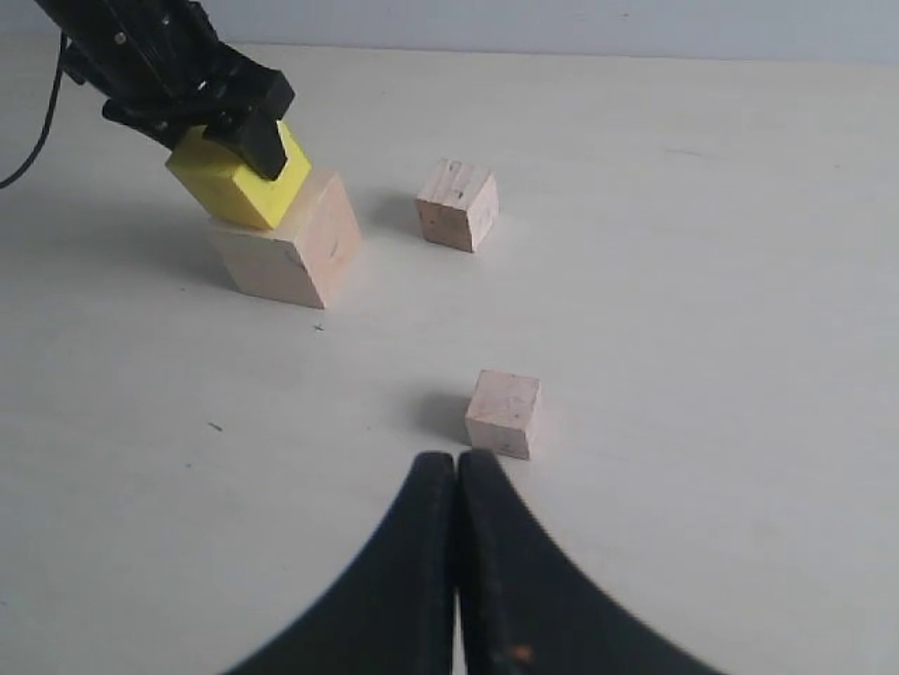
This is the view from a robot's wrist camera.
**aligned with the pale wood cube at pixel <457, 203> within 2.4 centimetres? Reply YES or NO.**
NO.

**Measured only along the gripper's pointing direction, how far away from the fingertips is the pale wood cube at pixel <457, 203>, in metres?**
0.432 metres.

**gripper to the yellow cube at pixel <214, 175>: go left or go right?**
Left.

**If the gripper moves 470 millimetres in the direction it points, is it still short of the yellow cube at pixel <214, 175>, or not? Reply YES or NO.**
NO.

